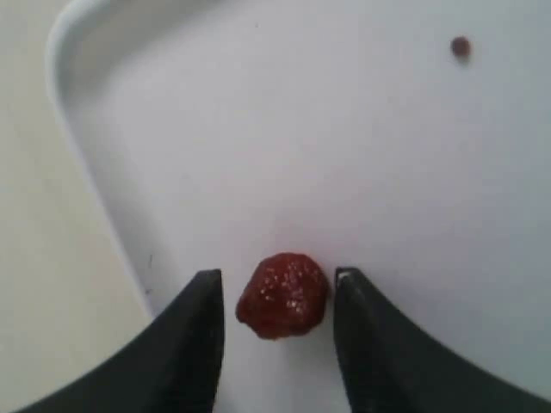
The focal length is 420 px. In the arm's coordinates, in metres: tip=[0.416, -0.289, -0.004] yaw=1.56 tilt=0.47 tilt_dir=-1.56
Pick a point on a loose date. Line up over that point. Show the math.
Loose date: pixel (283, 295)
Where the gripper would land: (282, 296)
Gap right in the image ~ 0.000 m
Gap up in the image ~ 0.000 m
Image right, in the arm's axes = (cos(yaw), sin(yaw)) = (cos(1.56), sin(1.56)) = (0.011, 1.000)
Image up, in the arm's axes = (-sin(yaw), cos(yaw)) = (-1.000, 0.011)
Move = gap right * image right + gap up * image up = 0.000 * (0.011, 1.000) + 0.000 * (-1.000, 0.011) = (0.000, 0.000) m
Goal = tip + move = (0.416, -0.289) + (0.000, 0.000) = (0.416, -0.289) m
Distance to move = sqrt(0.000**2 + 0.000**2) = 0.000 m
Lined up already (within 0.02 m)? 0.000 < 0.02, so yes
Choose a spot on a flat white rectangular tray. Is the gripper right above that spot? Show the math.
Flat white rectangular tray: pixel (215, 129)
Where the gripper would land: (282, 296)
Gap right in the image ~ -0.030 m
Gap up in the image ~ 0.043 m
Image right, in the arm's axes = (cos(yaw), sin(yaw)) = (cos(1.56), sin(1.56)) = (0.011, 1.000)
Image up, in the arm's axes = (-sin(yaw), cos(yaw)) = (-1.000, 0.011)
Move = gap right * image right + gap up * image up = -0.030 * (0.011, 1.000) + 0.043 * (-1.000, 0.011) = (-0.043, -0.030) m
Goal = tip + move = (0.416, -0.289) + (-0.043, -0.030) = (0.373, -0.319) m
Distance to move = sqrt((-0.043)**2 + (-0.030)**2) = 0.052 m
Lined up (within 0.02 m)? 0.052 >= 0.02, so no
